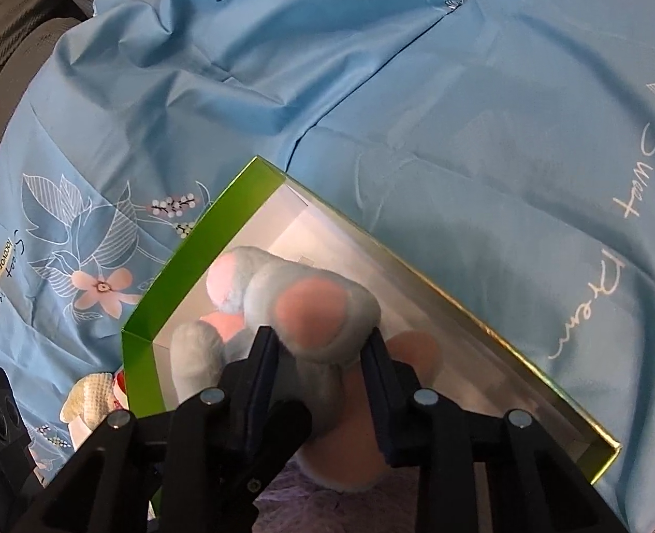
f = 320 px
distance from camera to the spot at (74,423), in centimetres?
25.4 centimetres
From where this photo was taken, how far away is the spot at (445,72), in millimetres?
250 millimetres
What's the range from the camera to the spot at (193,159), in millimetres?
327 millimetres
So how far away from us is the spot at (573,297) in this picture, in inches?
5.0 inches
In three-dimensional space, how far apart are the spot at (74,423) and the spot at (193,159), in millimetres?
353 millimetres
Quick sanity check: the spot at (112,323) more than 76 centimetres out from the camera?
no
